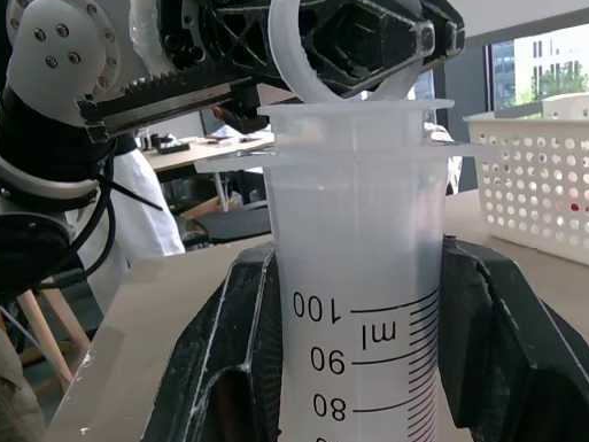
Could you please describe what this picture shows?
A black gripper holds a large translucent plastic syringe with upside-down millilitre markings, with a robot arm above it and a white basket on a table behind.

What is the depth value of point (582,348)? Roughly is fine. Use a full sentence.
The scene depth at point (582,348) is 6 cm.

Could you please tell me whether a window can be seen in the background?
Yes, a window is visible in the background.

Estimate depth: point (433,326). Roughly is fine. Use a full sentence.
Relative to the camera, point (433,326) sits at a depth of 9 cm.

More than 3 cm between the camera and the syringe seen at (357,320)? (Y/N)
Y

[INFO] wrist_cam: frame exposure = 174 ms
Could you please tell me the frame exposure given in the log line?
174 ms

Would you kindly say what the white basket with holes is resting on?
On the brownish tabletop.

